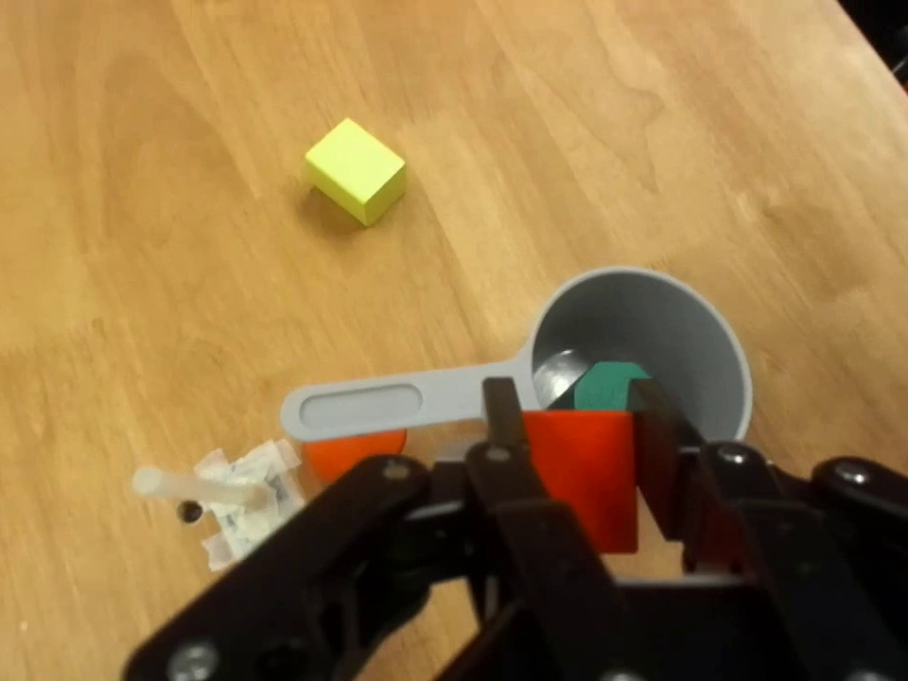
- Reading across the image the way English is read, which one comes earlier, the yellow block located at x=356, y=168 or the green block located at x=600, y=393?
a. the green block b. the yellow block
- b. the yellow block
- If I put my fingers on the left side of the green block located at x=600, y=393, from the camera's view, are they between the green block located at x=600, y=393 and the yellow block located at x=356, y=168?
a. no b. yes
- b. yes
